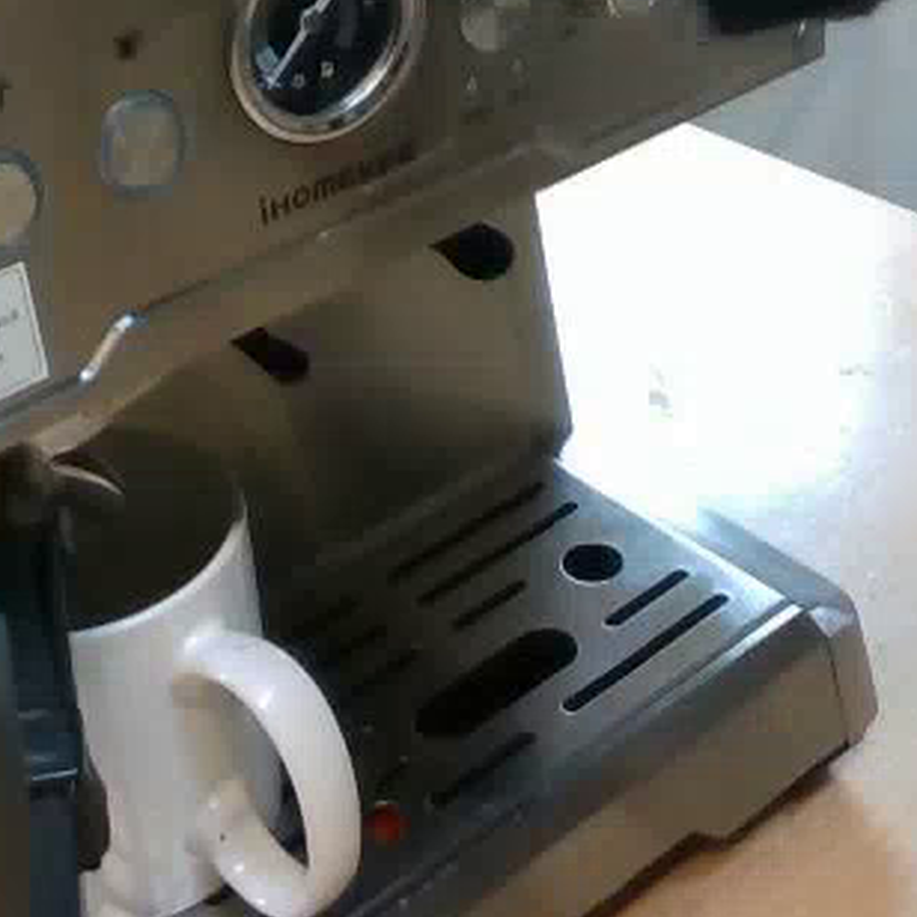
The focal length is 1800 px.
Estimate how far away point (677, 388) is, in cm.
72.5
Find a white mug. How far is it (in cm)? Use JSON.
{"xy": [195, 704], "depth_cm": 41.3}
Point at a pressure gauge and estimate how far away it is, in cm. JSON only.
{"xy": [328, 34], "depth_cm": 34.4}
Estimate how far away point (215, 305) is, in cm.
34.5
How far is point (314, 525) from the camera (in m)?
0.544
